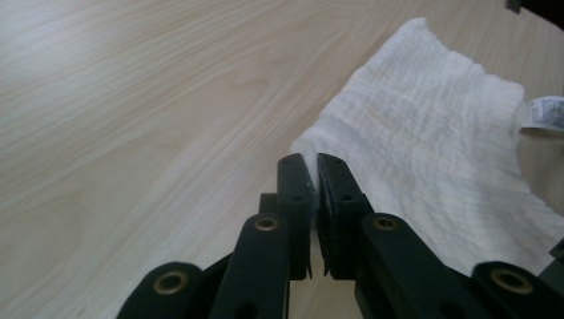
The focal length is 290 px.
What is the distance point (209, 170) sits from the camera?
0.532ft

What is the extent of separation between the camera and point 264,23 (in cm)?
24.8

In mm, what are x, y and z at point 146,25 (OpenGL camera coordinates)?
(-100, 99, -212)

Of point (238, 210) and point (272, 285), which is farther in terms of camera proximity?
point (238, 210)

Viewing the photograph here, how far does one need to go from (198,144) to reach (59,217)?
7.5 cm

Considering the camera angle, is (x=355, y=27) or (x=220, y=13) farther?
(x=355, y=27)

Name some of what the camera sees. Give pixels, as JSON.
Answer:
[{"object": "small label", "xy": [547, 113]}]

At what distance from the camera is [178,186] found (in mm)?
153

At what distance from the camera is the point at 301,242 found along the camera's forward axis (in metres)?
0.077

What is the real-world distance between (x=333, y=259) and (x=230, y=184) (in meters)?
0.093

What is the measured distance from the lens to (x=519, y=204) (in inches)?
7.64

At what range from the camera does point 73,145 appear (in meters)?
0.150

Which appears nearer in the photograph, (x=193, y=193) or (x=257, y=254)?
(x=257, y=254)

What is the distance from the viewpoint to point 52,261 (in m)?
0.122

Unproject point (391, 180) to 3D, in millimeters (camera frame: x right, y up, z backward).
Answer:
(68, -13, -179)

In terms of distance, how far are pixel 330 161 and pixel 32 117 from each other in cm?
16.1

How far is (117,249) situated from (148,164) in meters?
0.046

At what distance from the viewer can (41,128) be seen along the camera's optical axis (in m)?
0.151
